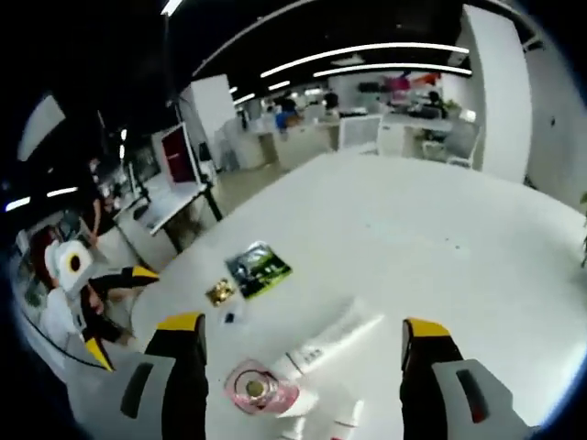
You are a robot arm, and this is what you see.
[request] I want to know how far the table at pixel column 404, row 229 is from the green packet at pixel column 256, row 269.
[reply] About 36.0 centimeters.
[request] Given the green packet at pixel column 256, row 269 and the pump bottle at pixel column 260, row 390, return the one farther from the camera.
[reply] The green packet.
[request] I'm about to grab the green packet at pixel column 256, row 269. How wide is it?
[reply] About 11.5 centimeters.
